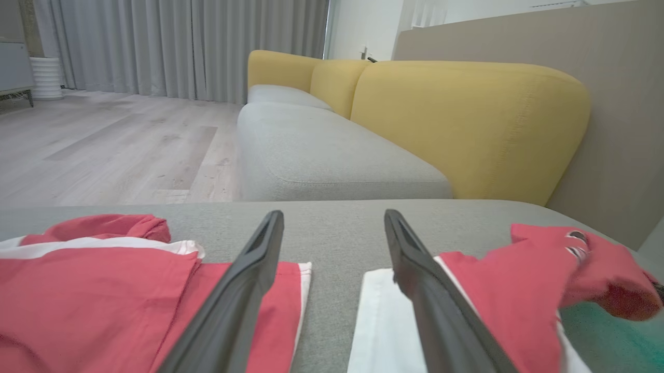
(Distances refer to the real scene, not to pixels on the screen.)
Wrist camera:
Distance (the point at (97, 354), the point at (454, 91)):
951 mm
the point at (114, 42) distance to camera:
2584 mm
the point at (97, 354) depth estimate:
123 mm
